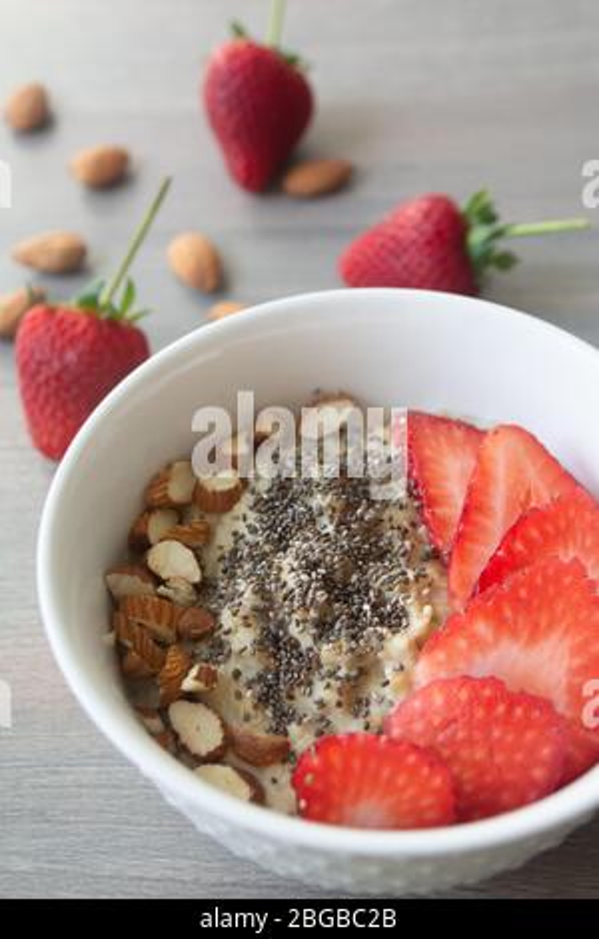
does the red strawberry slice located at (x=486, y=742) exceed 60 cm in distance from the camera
Nope.

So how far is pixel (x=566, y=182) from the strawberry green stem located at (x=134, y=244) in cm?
13.1 cm.

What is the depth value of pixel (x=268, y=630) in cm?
46.1 cm.

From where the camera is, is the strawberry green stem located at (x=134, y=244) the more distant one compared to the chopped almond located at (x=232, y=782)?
Yep.

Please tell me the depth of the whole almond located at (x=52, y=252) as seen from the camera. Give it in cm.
58.1 cm.

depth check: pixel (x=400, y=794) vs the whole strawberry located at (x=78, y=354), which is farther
The whole strawberry located at (x=78, y=354).

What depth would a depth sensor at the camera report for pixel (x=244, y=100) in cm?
58.9 cm.

